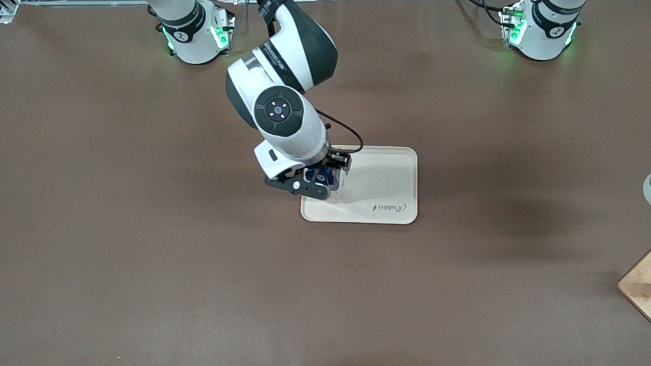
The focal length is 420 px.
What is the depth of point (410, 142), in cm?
117.8
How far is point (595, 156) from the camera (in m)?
1.155
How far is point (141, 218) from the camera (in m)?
1.119
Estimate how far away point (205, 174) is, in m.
1.157
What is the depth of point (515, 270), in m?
1.044
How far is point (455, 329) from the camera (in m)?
1.002
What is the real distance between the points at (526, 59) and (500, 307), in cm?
74.1
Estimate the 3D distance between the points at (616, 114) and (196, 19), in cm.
121.2
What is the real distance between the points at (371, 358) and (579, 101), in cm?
91.7
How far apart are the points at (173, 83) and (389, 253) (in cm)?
82.3
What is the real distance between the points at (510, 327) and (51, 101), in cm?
143.0
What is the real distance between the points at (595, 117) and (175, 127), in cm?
120.0
